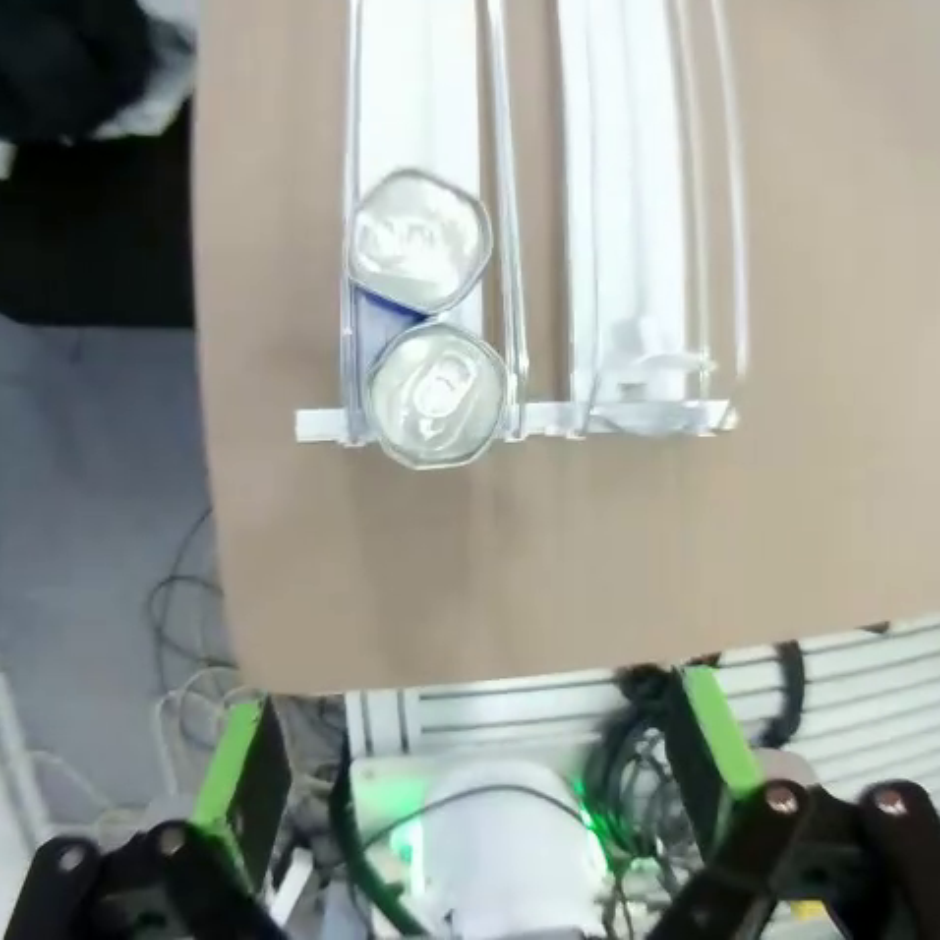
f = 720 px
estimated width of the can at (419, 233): 5.0 centimetres
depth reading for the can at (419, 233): 24.2 centimetres
